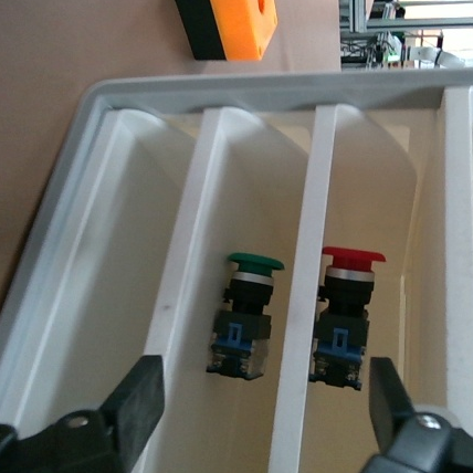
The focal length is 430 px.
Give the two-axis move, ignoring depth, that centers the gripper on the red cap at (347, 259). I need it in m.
right 0.042 / up 0.035
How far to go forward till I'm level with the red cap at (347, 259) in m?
0.087
